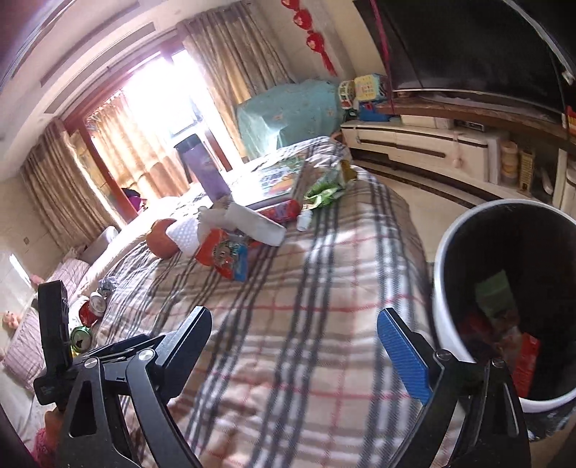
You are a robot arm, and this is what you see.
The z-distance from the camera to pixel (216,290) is 271 millimetres.
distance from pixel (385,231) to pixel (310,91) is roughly 1775 millimetres
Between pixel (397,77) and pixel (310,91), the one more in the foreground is pixel (397,77).
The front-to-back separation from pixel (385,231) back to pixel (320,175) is 188 millimetres.
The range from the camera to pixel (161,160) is 3014 millimetres.
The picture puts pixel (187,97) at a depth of 1878 millimetres.
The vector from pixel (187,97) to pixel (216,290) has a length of 2623 millimetres.
